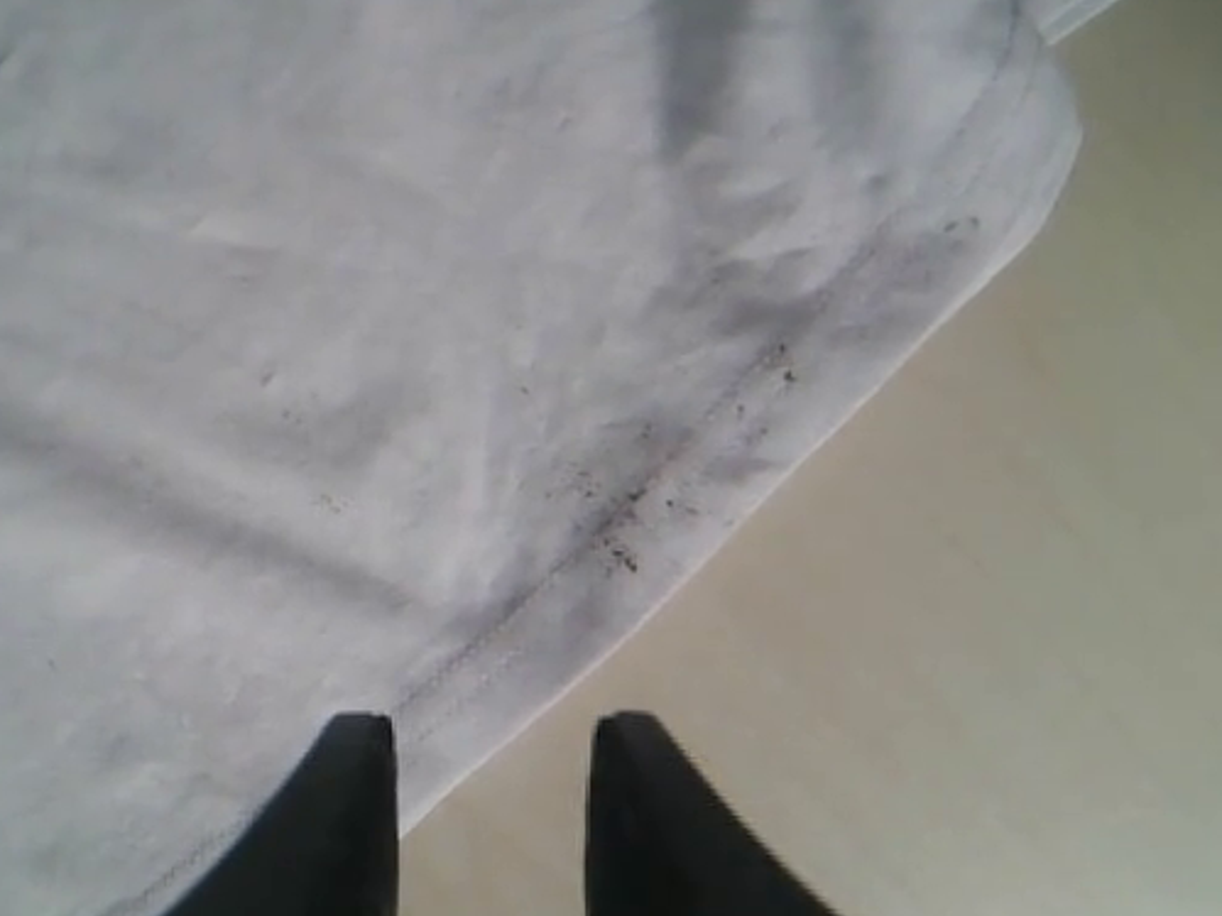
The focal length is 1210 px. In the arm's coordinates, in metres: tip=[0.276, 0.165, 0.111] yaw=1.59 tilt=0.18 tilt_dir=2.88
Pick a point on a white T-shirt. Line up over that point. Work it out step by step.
White T-shirt: at (199, 297)
Going straight down, the gripper lands at: (453, 523)
Error right in the picture ≈ -0.048 m
Error up in the picture ≈ 0.044 m
Picture right, in the arm's axes = (cos(yaw), sin(yaw)) = (cos(1.59), sin(1.59)) = (-0.019, 1.000)
Picture up, in the arm's axes = (-sin(yaw), cos(yaw)) = (-1.000, -0.019)
Move = error right * picture right + error up * picture up = -0.048 * (-0.019, 1.000) + 0.044 * (-1.000, -0.019) = (-0.043, -0.049) m
Goal = tip + move = (0.276, 0.165) + (-0.043, -0.049) = (0.233, 0.116) m
Distance to move = sqrt((-0.043)^2 + (-0.049)^2) = 0.065 m
Already lined up (within 0.02 m)? 0.065 >= 0.02, so no
